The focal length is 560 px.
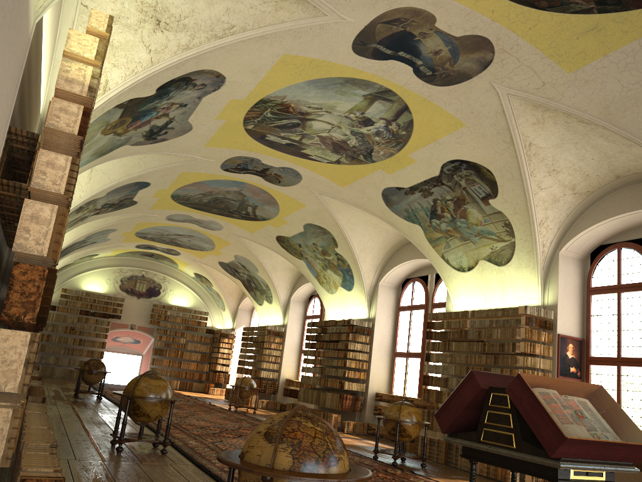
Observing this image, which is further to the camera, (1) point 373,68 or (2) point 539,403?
(1) point 373,68

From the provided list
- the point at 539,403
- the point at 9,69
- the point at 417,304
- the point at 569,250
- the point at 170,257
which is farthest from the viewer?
the point at 170,257

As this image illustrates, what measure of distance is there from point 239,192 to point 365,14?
10855 mm

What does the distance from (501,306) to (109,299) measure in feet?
79.7

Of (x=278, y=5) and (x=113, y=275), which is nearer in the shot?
(x=278, y=5)

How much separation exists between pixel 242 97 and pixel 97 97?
3.49m

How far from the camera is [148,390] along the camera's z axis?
10.1m

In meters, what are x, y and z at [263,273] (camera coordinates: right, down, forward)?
(-2.75, 1.02, 26.67)

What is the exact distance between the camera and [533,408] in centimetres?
535

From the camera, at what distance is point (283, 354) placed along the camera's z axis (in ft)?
87.0

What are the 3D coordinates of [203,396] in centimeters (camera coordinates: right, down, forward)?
(-631, 773, 2984)

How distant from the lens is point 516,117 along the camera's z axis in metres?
10.9

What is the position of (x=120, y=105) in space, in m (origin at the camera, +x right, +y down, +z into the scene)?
(-3.47, -2.54, 9.64)

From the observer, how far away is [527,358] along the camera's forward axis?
12314 millimetres

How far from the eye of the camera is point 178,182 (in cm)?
1789

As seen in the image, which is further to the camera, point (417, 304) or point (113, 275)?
point (113, 275)

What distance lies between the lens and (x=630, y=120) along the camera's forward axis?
9.67 m

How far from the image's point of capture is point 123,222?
2313 cm

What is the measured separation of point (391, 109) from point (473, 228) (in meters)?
4.21

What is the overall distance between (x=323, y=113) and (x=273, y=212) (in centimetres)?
796

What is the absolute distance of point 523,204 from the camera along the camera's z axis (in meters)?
12.7

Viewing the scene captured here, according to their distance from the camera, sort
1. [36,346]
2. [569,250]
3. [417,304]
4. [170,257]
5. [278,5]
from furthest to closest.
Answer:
[170,257] → [417,304] → [569,250] → [278,5] → [36,346]

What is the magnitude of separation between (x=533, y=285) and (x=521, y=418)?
8.49 m
